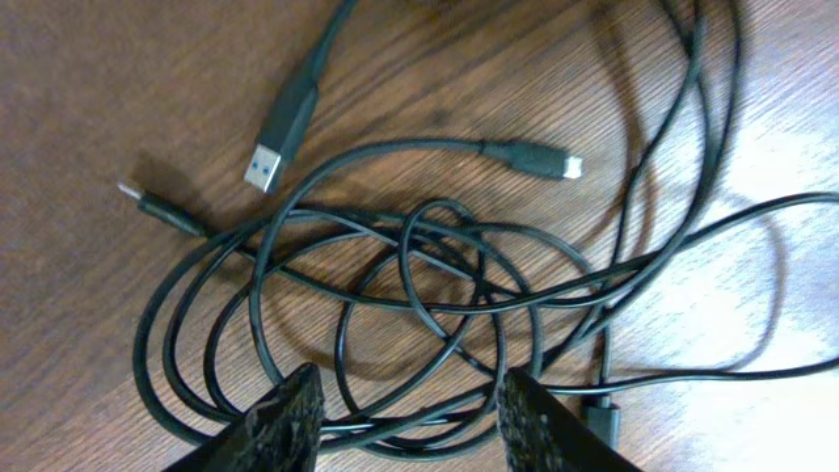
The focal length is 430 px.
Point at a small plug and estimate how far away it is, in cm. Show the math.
Pixel: (152, 203)
Opposite edges: (120, 188), (209, 233)
Span in pixels = √((209 − 120)² + (233 − 188)²) = 100 px
Actual span ≈ 3.4 cm
Depth = focal length × actual span ÷ span in pixels = 430 × 3.4 ÷ 100 = 14.6 cm
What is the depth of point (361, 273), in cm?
16.2
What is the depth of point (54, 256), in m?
0.149
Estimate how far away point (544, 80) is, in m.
0.159
